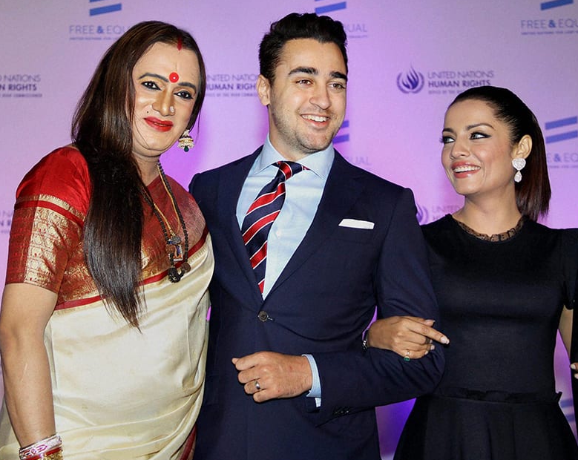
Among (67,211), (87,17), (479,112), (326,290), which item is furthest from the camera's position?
(87,17)

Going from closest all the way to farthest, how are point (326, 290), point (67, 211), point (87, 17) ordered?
point (67, 211)
point (326, 290)
point (87, 17)

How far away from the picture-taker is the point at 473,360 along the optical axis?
2.39 meters

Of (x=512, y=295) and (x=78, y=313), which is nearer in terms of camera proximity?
(x=78, y=313)

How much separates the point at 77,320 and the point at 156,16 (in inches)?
121

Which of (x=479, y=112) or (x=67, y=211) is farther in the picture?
(x=479, y=112)

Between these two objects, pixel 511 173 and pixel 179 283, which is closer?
pixel 179 283

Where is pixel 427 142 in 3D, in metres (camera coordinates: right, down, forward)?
(0.85, -0.54, 4.44)

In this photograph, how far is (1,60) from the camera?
14.5ft

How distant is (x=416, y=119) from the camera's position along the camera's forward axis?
446cm

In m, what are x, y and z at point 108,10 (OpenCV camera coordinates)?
(-1.12, -1.37, 4.48)

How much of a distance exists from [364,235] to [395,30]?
2650mm

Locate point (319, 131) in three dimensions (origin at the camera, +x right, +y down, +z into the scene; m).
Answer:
(0.10, -0.32, 2.36)

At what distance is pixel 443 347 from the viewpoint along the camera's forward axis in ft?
7.86

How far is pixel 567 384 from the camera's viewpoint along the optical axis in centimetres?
426

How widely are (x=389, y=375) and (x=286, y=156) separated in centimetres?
81

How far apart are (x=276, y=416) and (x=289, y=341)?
22 cm

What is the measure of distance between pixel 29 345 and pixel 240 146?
2.82 meters

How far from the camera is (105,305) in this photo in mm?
1885

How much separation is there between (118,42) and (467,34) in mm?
2987

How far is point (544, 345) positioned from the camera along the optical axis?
7.93ft

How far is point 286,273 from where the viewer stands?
7.00ft

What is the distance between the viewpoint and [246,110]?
4.43 m
